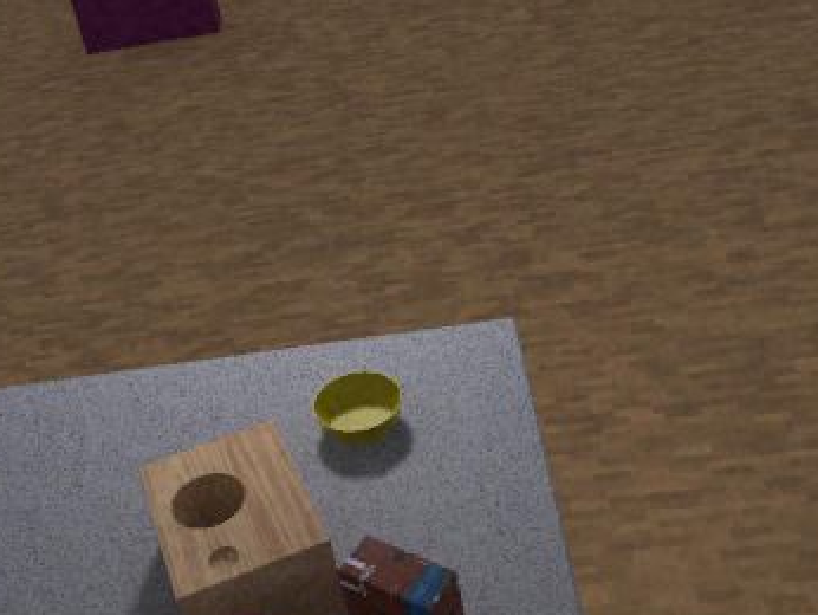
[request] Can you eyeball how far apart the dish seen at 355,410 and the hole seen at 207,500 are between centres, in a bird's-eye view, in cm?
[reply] 14.9 centimetres
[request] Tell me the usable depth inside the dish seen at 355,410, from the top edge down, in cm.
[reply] 2.0 centimetres
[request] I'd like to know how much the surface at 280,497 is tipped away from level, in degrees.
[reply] 0°
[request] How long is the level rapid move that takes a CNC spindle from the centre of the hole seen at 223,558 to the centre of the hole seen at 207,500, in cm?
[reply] 4.9 centimetres
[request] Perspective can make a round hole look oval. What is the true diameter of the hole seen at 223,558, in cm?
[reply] 1.8 centimetres
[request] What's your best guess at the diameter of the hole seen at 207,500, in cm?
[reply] 4.5 centimetres
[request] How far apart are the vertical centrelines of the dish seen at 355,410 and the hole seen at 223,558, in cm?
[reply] 18.3 centimetres
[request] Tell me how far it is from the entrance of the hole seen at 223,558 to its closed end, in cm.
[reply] 0.4 centimetres
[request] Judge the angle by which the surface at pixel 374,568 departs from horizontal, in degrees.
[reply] 1°
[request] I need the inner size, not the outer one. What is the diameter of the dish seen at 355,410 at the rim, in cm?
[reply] 6.1 centimetres
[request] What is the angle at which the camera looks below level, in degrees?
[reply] 36°
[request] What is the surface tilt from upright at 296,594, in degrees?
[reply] 0°
